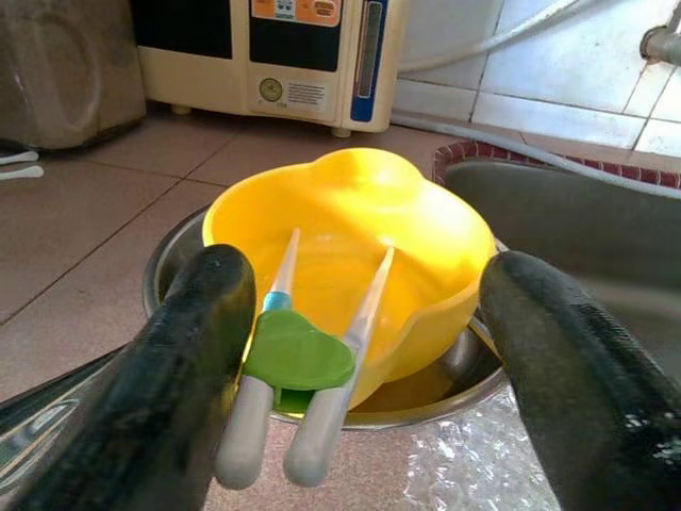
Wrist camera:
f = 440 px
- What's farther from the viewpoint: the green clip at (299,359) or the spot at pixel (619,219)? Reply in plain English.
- The spot at pixel (619,219) sits farther back.
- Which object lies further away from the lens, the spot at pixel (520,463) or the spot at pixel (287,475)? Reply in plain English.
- That's the spot at pixel (520,463).
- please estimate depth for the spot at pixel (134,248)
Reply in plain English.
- The camera is 23.5 cm from the spot at pixel (134,248).
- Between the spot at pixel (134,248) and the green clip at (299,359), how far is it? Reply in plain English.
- Approximately 18.2 cm.
